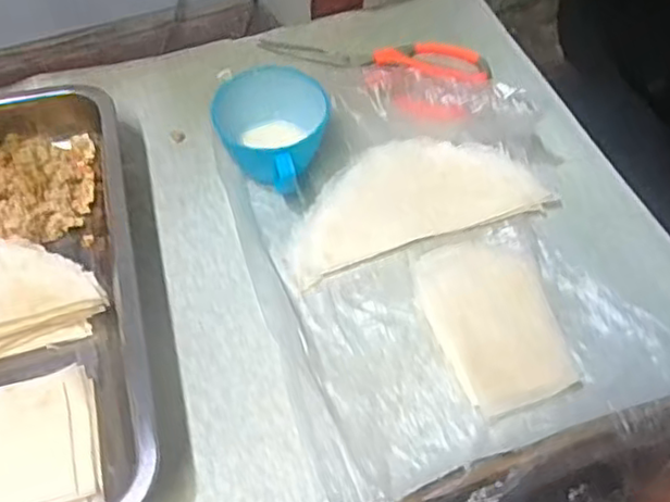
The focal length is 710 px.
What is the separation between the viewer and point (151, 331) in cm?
48.0

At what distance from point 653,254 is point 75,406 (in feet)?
1.34

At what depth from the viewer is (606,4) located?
4.384ft

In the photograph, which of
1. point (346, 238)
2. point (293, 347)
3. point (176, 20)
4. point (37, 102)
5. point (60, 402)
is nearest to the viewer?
point (60, 402)

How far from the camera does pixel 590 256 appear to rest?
1.700ft

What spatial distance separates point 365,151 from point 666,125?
0.96 m

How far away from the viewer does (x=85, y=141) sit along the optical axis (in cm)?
55.1

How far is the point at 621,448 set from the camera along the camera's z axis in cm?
42.9

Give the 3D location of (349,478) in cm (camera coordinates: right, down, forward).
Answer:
(0.9, 13.3, 41.3)

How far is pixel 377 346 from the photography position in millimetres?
479

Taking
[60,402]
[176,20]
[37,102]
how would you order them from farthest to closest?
[176,20], [37,102], [60,402]

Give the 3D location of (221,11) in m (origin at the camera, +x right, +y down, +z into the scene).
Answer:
(-0.244, -0.514, 1.514)

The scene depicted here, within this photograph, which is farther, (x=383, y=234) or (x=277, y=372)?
(x=383, y=234)

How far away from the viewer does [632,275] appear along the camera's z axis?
1.669ft

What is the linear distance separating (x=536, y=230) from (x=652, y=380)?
13.4 cm

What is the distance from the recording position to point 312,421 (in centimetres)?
43.8

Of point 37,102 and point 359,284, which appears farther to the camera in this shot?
point 37,102

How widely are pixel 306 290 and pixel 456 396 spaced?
12.7cm

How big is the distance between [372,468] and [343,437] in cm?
2.7

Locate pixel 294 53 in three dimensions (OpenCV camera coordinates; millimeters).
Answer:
(-37, -178, 638)

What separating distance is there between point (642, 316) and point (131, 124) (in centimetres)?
42.1

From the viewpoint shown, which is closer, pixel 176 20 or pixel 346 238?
pixel 346 238

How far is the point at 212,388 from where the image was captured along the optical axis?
0.46 metres
